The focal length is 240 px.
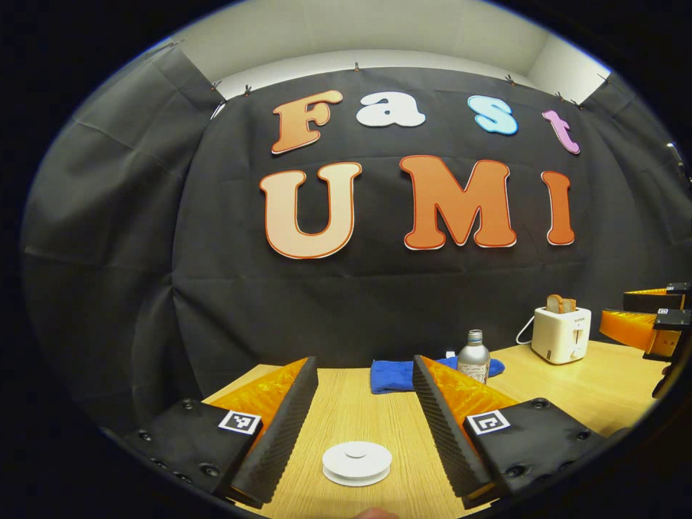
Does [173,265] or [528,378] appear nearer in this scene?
[528,378]

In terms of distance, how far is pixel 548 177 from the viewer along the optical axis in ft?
1.738

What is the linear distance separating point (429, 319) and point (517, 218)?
45.7 cm

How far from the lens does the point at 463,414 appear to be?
0.205 feet

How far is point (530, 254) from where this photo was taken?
1.815 ft

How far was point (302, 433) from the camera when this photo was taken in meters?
0.304

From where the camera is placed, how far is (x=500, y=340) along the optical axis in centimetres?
57.3

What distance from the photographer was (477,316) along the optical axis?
0.586 meters

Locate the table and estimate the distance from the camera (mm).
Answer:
(367, 411), 386 mm

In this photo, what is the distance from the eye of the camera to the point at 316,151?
672mm

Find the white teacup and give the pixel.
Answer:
[357,462]

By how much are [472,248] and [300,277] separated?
0.506 meters

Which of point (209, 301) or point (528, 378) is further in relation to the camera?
point (209, 301)

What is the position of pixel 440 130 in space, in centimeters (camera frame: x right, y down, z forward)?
(31.5, -50.9, 63.1)

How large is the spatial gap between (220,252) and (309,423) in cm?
59.4

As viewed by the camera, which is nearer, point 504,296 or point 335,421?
point 335,421

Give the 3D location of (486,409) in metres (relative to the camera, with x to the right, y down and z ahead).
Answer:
(0.055, 0.069, 0.061)

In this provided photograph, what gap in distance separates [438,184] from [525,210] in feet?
1.030

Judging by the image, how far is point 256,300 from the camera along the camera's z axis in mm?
649
